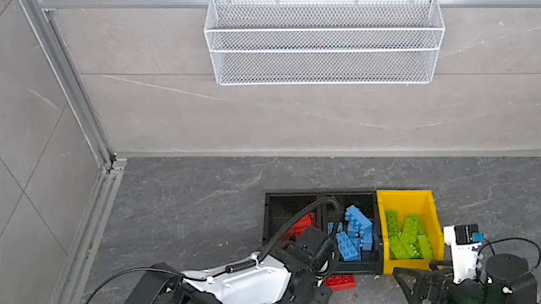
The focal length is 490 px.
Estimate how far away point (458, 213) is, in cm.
112.0
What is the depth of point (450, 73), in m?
1.081
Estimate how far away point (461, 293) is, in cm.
75.4
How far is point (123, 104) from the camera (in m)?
1.148
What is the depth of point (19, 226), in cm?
89.2
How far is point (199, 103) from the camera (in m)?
1.155
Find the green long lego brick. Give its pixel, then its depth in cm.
(412, 225), 105.5 cm
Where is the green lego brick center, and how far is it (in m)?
(403, 245), 1.034 m
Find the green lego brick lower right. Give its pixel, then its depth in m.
(425, 246), 1.019 m
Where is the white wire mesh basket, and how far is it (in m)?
(249, 45), 0.903 m
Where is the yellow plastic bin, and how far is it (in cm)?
(422, 204), 107.3 cm
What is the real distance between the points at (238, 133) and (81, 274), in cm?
48.6
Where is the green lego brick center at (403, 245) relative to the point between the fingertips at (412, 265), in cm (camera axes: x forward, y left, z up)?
17.5, -1.6, 1.8
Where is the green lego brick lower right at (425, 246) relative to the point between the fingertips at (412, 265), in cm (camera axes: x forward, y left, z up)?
16.0, -6.0, 1.8
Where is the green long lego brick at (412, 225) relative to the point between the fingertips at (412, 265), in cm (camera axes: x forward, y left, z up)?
19.6, -3.9, 6.1
